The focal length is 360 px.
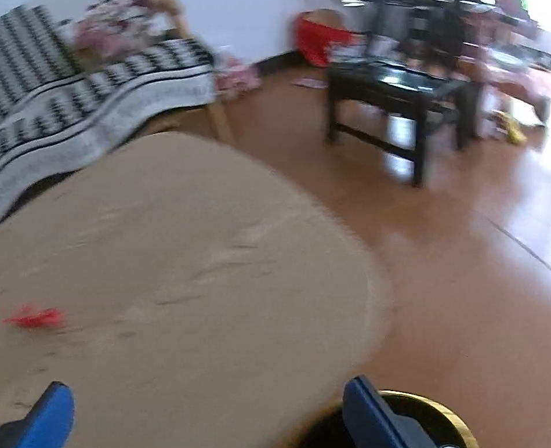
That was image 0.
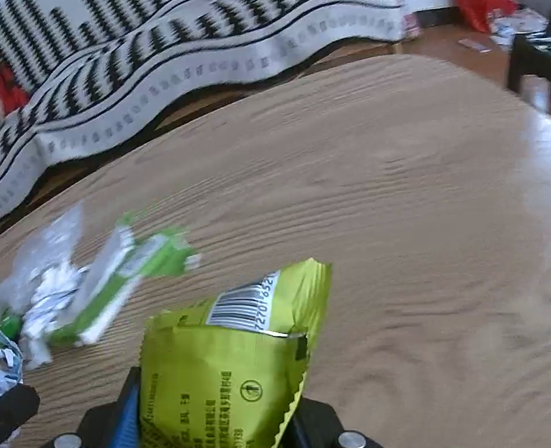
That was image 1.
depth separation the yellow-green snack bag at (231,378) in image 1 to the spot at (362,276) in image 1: 12.9 cm
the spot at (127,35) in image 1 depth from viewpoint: 109.3 cm
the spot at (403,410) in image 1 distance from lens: 15.8 cm
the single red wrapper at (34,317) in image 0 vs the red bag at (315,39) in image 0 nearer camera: the single red wrapper
